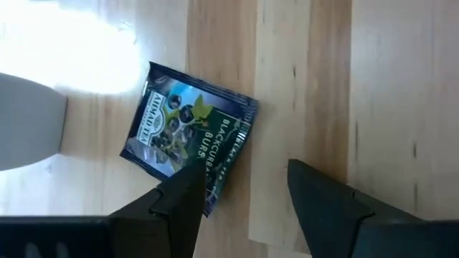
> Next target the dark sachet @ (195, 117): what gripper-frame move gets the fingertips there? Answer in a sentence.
Travel 30 mm left, 18 mm up and 27 mm forward.
